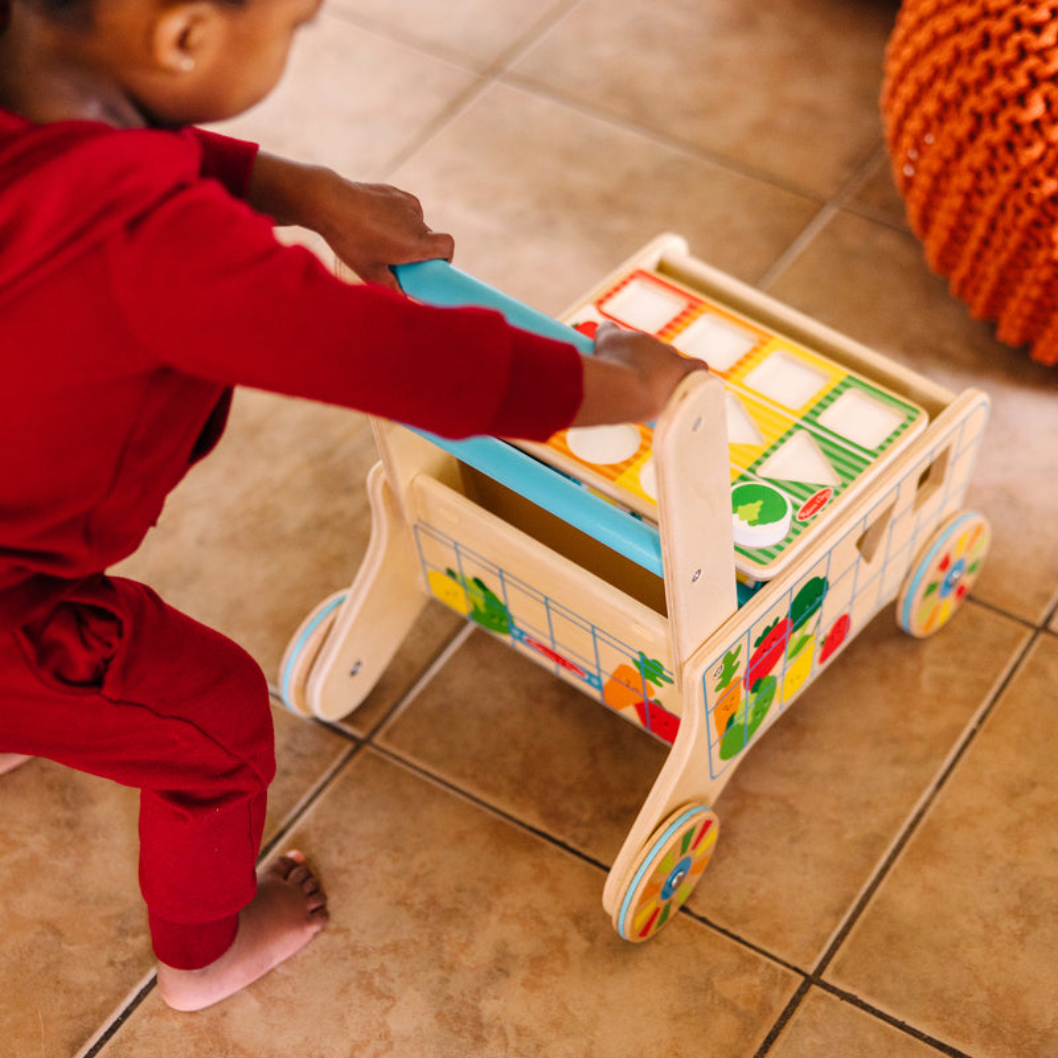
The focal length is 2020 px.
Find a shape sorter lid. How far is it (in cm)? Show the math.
Position in the image: (767, 419)
Opposite edges: (569, 320), (870, 475)
Size in the image = √((870 - 569)² + (475 - 320)²) = 339 px
True size ≈ 19.3 cm
Depth = focal length × true size / size in the image = 2020 × 19.3 / 339 = 115.0 cm
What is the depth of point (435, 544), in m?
1.195
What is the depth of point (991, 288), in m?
1.413
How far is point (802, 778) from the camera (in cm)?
125.1
